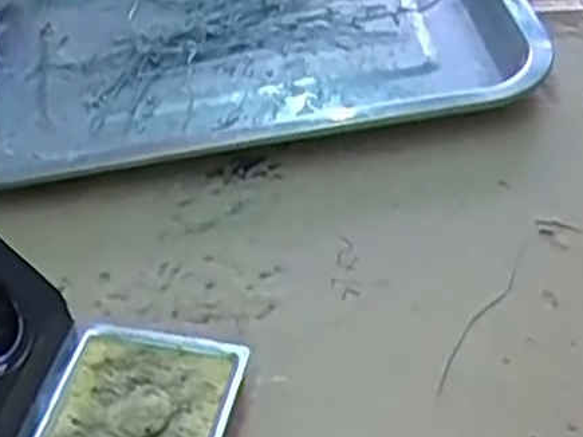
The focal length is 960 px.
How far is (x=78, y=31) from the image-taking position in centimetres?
54.1

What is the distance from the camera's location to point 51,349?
365mm

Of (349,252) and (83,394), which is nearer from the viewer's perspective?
(83,394)

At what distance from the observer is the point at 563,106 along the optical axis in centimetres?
47.6

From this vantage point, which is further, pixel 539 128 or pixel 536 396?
pixel 539 128

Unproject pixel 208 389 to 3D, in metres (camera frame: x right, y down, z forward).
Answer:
(-0.031, 0.063, 0.358)

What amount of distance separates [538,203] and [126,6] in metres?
0.264

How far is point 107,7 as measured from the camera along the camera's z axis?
0.552 metres

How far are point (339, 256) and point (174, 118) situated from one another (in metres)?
0.123

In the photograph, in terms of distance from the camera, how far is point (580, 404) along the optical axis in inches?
14.04

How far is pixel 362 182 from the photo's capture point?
17.43 inches

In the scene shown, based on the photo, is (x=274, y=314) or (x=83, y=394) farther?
(x=274, y=314)

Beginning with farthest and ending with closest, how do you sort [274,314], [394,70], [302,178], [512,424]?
[394,70] > [302,178] > [274,314] > [512,424]

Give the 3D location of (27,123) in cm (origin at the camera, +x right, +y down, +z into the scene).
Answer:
(-13.6, -4.9, 49.4)

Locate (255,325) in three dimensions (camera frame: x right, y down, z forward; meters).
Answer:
(-0.015, 0.043, 0.397)

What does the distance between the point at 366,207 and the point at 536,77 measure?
0.346ft

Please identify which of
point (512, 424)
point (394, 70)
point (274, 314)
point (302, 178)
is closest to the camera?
point (512, 424)

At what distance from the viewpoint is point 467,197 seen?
432mm

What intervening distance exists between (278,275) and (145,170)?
92 millimetres

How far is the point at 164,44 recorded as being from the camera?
1.699 ft

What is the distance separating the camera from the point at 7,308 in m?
0.344

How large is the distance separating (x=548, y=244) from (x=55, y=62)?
0.920 ft

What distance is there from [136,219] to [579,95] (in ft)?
0.738
